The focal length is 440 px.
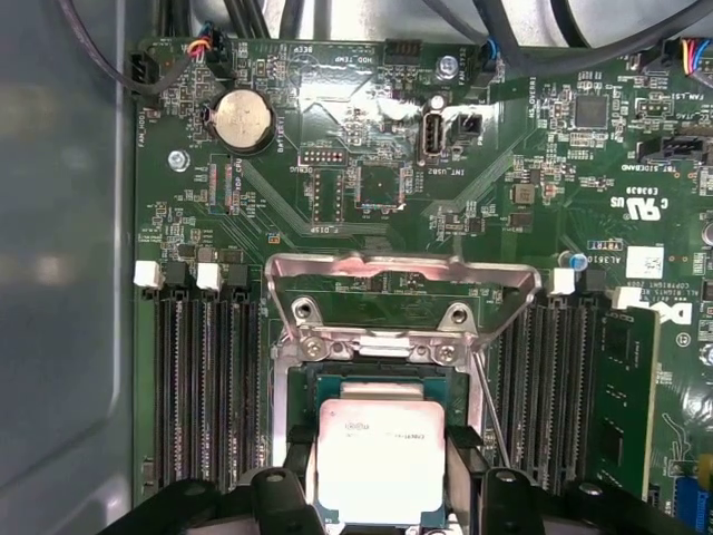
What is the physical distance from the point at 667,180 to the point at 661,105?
0.027m

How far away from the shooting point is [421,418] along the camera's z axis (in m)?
0.147

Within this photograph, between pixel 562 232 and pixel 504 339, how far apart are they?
0.146ft

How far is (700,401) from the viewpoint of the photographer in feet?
0.534

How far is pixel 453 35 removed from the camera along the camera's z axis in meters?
0.168

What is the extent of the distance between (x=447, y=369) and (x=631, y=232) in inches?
3.31

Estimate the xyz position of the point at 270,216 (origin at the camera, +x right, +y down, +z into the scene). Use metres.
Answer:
(-0.032, -0.021, 0.161)

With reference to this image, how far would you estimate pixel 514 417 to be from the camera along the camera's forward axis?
162mm

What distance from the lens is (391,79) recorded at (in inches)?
6.24

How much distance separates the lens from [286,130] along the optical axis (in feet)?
0.525

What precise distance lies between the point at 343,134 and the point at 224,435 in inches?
4.70

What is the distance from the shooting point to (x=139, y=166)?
16.1cm

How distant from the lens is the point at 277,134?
0.160m

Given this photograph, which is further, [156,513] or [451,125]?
[451,125]

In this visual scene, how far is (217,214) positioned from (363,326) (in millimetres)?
67

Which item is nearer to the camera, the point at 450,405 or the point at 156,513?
the point at 156,513

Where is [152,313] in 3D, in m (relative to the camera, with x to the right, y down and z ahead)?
(-0.075, 0.015, 0.162)

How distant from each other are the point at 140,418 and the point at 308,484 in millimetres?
83

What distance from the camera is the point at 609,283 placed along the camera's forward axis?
161 millimetres

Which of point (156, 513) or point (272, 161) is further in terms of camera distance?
point (272, 161)

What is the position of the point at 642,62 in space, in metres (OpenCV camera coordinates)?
(0.103, -0.075, 0.156)
